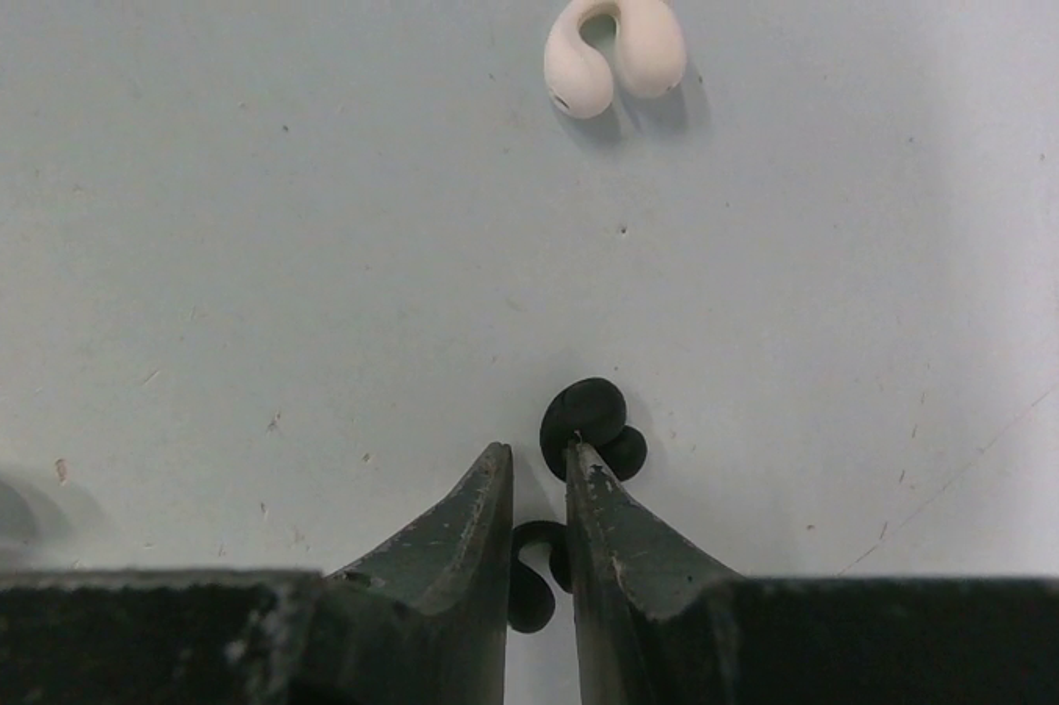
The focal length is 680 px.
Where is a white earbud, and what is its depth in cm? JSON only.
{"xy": [651, 42], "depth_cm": 12.6}
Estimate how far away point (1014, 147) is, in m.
0.194
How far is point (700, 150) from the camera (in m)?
0.151
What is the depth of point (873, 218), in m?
0.179
